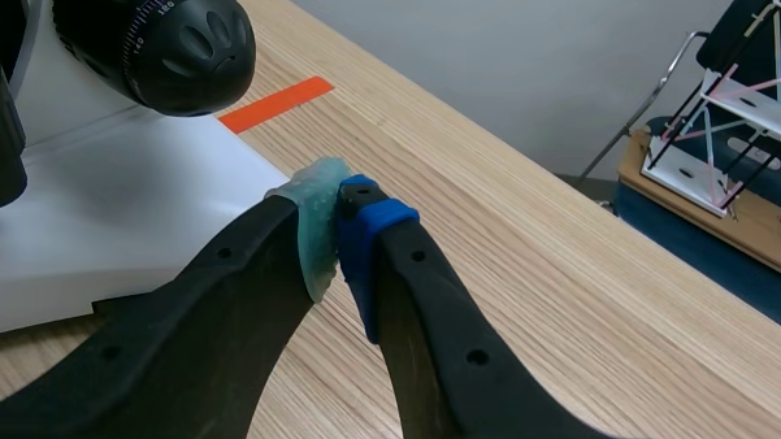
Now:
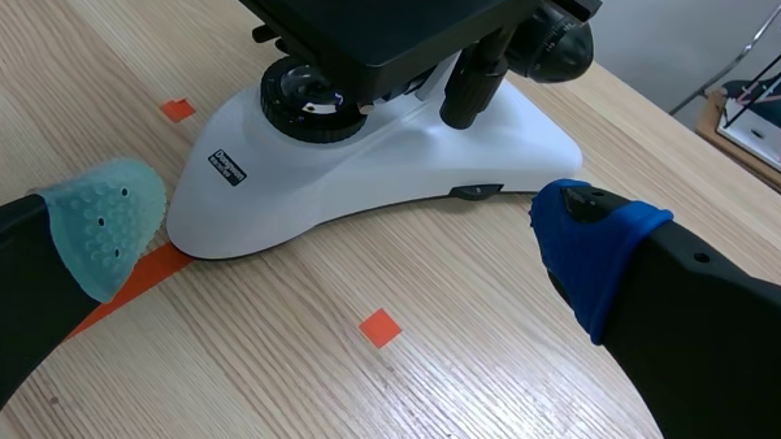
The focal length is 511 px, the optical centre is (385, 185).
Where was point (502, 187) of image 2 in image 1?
hidden
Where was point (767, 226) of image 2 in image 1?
[660, 307]
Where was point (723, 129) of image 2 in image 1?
[647, 170]
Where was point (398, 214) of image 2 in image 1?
[0, 355]
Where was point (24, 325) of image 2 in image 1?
on the gripper
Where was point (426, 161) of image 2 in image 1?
out of view
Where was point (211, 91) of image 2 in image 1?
out of view
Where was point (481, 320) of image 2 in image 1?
out of view
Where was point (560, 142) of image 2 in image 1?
hidden
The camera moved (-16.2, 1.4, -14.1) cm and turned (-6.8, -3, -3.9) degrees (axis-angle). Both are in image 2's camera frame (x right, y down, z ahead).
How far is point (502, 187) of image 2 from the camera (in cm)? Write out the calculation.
Match in image 1: hidden, so can't triangulate
Depth by eye ≈ 38.1 cm
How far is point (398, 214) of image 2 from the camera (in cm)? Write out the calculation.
Match in image 1: (0, 355)
Lens distortion: small
Corrected for the turn = (0, 355) rotated by (6.8, 3, 3.9) degrees = (42, 261)
Disparity in x = 42 - 398 = -356 px
Pixels from centre = 42 - 385 = -343 px
Depth = (focal length · move right - pixels from centre · move ahead) / disparity = (511 · (-16.2) - (-343) · (-14.1)) / (-356) = (-8278.2 - 4836.3) / (-356) = -13114.5 / (-356) = 36.8 cm
